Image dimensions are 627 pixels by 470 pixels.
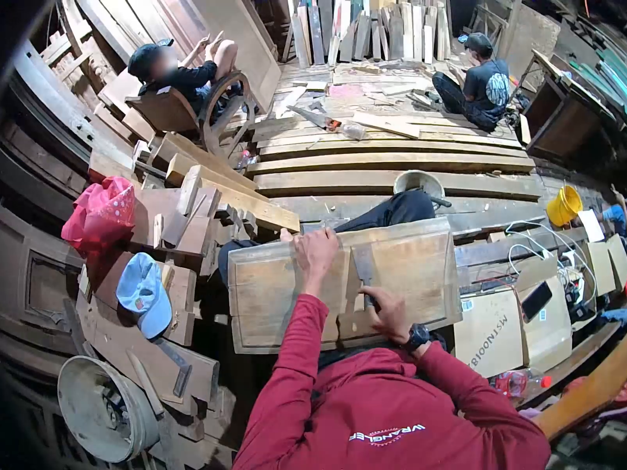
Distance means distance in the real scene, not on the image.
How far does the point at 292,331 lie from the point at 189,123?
4.467ft

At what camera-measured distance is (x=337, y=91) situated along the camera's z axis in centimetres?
210.7

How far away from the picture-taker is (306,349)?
42.9 cm

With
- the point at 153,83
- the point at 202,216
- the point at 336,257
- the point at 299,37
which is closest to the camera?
the point at 336,257

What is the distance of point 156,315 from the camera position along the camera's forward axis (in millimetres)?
553

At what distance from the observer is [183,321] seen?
0.551 m

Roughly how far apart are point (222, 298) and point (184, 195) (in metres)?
0.379

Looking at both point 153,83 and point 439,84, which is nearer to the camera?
point 153,83

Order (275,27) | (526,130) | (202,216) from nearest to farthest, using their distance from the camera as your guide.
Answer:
(202,216) → (526,130) → (275,27)

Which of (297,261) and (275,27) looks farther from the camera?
(275,27)

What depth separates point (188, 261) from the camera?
0.731 m

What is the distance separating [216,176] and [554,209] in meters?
2.443

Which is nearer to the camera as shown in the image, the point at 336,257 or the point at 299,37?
the point at 336,257

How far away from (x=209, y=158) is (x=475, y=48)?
208.7 centimetres

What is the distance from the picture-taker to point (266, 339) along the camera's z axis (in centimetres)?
53.4

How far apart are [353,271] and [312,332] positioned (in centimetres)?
17.9

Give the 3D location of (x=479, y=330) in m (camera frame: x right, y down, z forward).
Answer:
(0.468, 0.283, 0.528)

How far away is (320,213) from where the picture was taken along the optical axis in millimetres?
1521

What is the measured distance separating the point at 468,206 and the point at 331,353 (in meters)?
1.454

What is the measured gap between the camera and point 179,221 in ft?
2.234

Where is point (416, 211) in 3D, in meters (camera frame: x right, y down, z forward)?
(0.278, -0.063, 0.609)

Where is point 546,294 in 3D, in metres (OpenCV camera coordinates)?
(0.817, 0.223, 0.526)

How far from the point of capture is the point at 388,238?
0.571 metres
